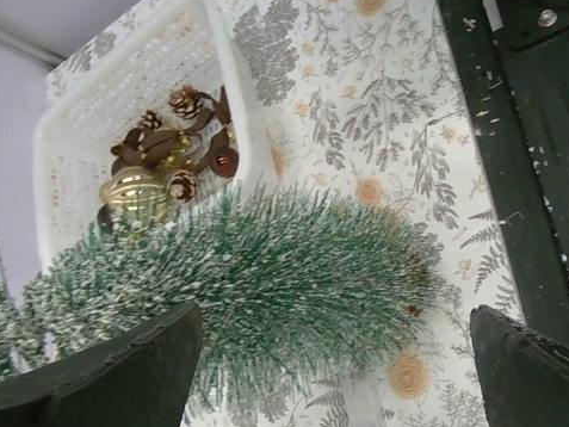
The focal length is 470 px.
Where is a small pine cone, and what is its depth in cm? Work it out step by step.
Position in the image: (183, 185)
Edge pixels: (183, 169), (183, 202)
Apparent span = 202 - 169 = 33 px
Physical span: about 4.0 cm
Distance = focal length * physical span / apparent span = 470 * 4.0 / 33 = 57.0 cm
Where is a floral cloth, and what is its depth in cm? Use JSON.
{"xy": [344, 48], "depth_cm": 52.3}
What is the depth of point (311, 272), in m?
0.24
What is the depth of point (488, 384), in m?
0.13
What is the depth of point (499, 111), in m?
0.43
